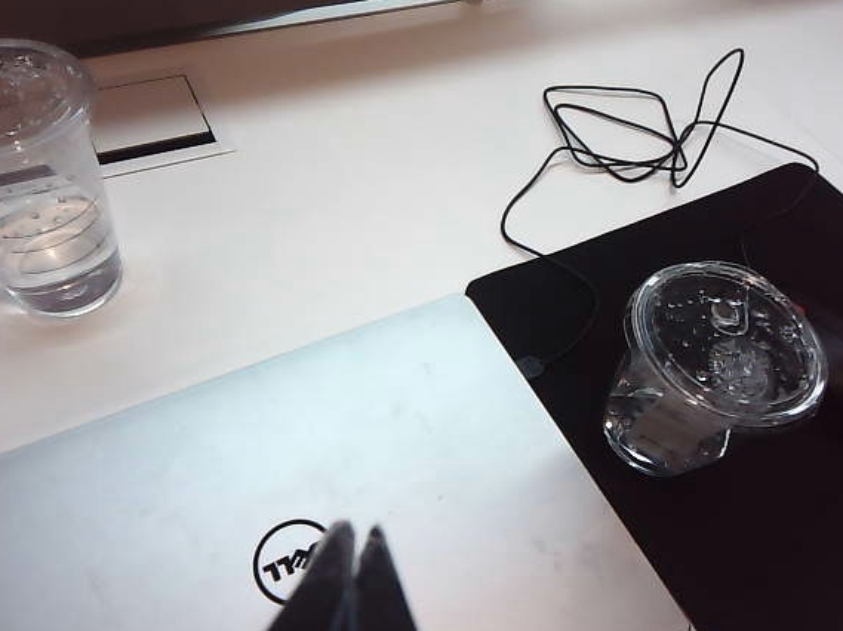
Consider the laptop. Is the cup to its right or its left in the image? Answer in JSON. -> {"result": "left"}
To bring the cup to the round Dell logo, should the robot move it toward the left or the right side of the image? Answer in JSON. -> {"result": "right"}
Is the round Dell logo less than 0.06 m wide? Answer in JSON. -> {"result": true}
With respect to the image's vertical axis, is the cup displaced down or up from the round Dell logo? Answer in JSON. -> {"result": "up"}
